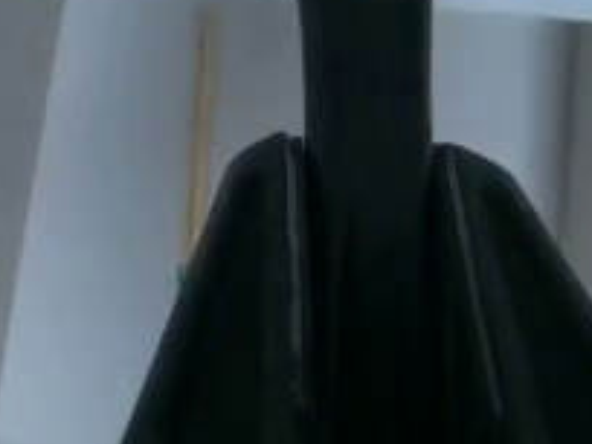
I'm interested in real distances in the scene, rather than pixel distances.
pixel (71,430) to pixel (132,42) dist:
21.7 centimetres
pixel (163,59) z-depth:
53.0 centimetres
pixel (126,169)–pixel (163,59) distance:
6.6 centimetres
pixel (71,430) camera depth:
51.9 centimetres
